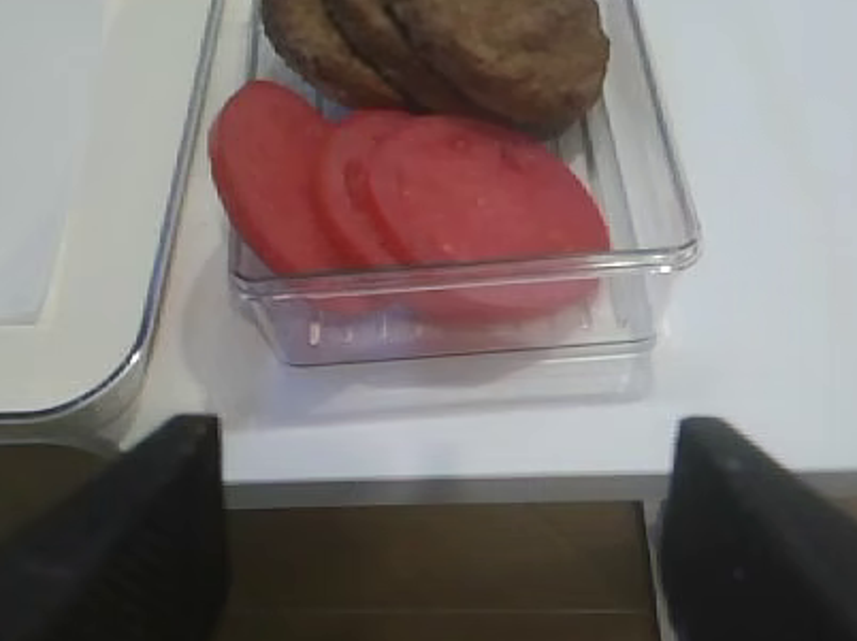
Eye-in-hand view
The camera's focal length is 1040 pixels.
- TCP to the tray at pixel (56,365) along tool axis: 19 centimetres
- the tray at pixel (56,365) left-right offset: left: 12 centimetres
